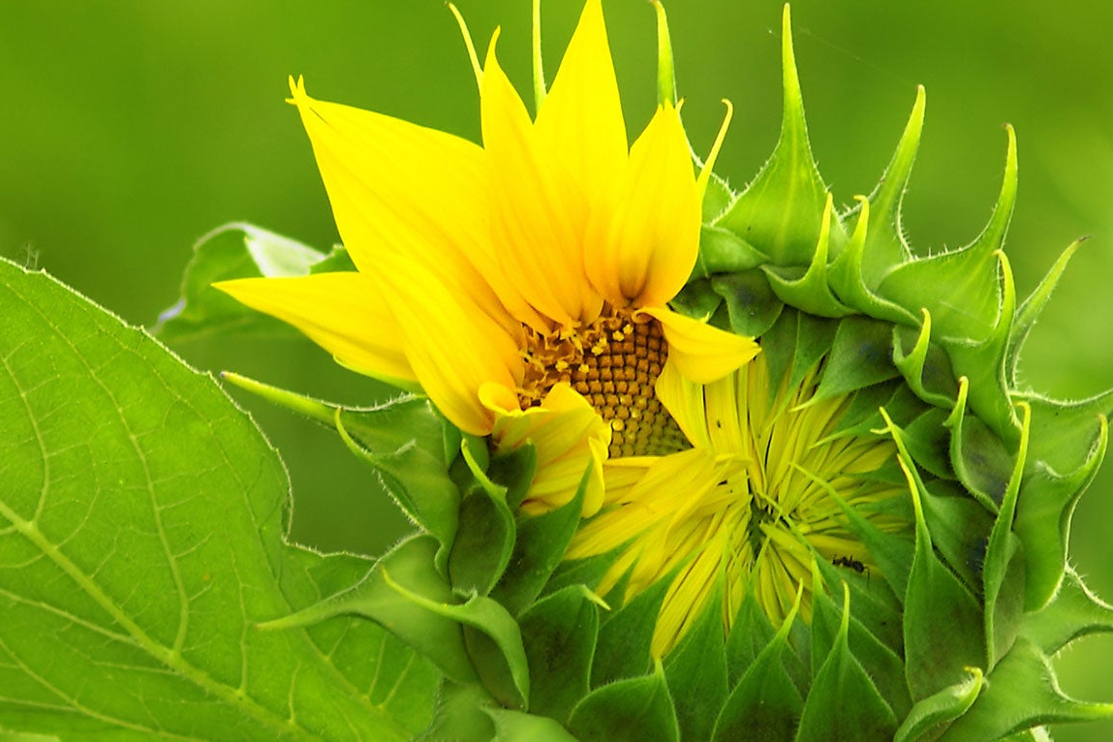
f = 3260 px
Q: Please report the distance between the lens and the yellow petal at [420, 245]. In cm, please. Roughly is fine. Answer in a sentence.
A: I'd estimate 38 cm.
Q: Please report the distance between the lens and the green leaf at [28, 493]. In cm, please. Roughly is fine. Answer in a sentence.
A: I'd estimate 40 cm.
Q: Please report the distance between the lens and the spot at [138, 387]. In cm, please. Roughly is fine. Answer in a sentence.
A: I'd estimate 39 cm.
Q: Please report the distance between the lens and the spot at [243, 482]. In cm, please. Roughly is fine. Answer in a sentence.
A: I'd estimate 40 cm.
